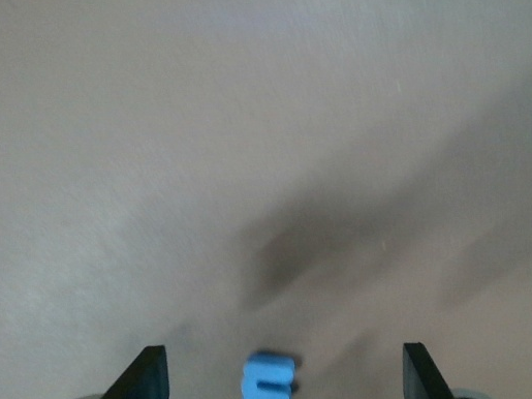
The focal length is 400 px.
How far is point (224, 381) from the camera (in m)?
0.199
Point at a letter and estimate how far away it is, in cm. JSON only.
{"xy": [267, 393], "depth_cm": 18.9}
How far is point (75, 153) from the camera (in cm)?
17.7
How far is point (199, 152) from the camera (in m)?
0.175
